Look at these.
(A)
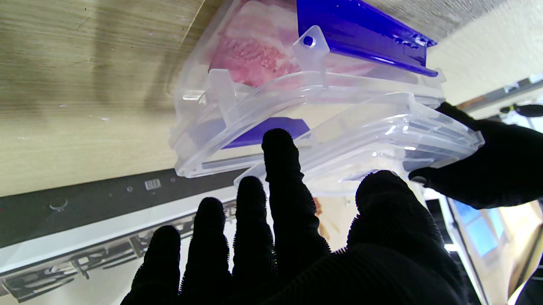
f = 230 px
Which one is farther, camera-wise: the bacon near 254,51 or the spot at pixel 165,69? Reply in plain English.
Of the bacon near 254,51 and the spot at pixel 165,69, the more distant from the viewpoint is the spot at pixel 165,69.
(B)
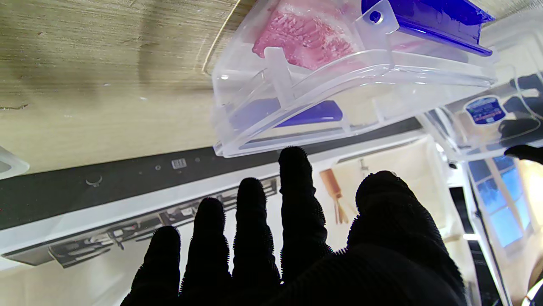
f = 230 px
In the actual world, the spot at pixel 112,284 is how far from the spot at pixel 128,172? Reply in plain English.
The actual distance between the spot at pixel 112,284 and the spot at pixel 128,172 is close to 6.8 inches.
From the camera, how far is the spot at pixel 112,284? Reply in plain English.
The distance between the lens and the spot at pixel 112,284 is 13.5 inches.
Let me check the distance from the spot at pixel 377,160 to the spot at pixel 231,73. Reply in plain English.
Going straight from the spot at pixel 377,160 to the spot at pixel 231,73 covers 27.3 inches.
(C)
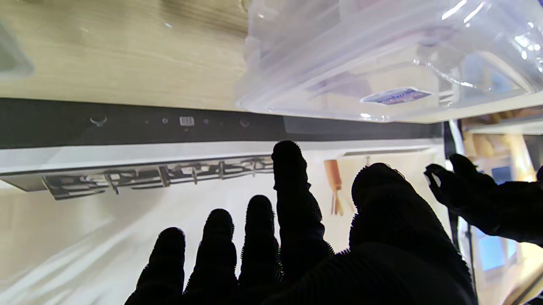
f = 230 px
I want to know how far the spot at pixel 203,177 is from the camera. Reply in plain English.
The spot at pixel 203,177 has a depth from the camera of 17.2 inches.
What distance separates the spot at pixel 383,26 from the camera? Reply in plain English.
The photo places the spot at pixel 383,26 at a depth of 3.1 inches.
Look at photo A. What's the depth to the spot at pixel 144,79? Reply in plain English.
From the look of it, the spot at pixel 144,79 is 6.3 inches from the camera.
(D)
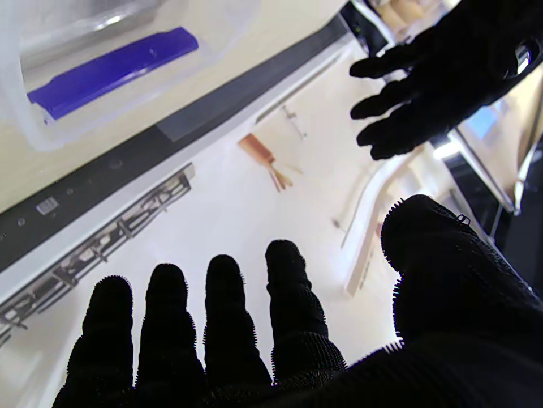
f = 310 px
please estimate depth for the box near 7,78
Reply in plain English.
In camera coordinates, the box near 7,78 has a depth of 4.9 inches.
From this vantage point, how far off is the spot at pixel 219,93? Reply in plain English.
The spot at pixel 219,93 sits 26.3 inches from the camera.
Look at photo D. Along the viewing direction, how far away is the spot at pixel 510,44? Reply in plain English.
From the lens, the spot at pixel 510,44 is about 7.3 inches away.
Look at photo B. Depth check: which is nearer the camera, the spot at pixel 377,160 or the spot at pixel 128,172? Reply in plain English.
In the comparison between the spot at pixel 377,160 and the spot at pixel 128,172, the closer to the camera is the spot at pixel 128,172.
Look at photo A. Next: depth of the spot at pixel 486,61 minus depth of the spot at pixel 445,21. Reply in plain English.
The extra depth of the spot at pixel 486,61 over the spot at pixel 445,21 is 5.6 inches.
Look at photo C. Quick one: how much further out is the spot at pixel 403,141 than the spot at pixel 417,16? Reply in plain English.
The spot at pixel 403,141 sits deeper in the scene than the spot at pixel 417,16, by 27.4 inches.
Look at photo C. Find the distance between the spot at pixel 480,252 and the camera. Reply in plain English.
Looking through the camera, the spot at pixel 480,252 is about 44.1 inches away.
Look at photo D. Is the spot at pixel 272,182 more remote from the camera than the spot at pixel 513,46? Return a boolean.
true
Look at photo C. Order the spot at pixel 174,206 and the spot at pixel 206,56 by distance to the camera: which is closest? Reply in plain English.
Of the spot at pixel 174,206 and the spot at pixel 206,56, the lower depth value goes to the spot at pixel 206,56.
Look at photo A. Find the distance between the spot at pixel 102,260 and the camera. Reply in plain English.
Measured from the camera, the spot at pixel 102,260 is 13.9 inches away.
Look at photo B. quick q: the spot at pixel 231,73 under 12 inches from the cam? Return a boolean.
true
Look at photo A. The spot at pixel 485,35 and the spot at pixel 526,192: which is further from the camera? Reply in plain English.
Measured from the camera, the farther of the spot at pixel 485,35 and the spot at pixel 526,192 is the spot at pixel 485,35.
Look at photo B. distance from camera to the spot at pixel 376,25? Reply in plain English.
The camera's distance to the spot at pixel 376,25 comes out to 3.4 inches.
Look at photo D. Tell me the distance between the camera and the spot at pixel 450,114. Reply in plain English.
The spot at pixel 450,114 is at a depth of 9.9 inches.
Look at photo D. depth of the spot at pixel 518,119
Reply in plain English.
The estimated depth of the spot at pixel 518,119 from the camera is 59.4 inches.
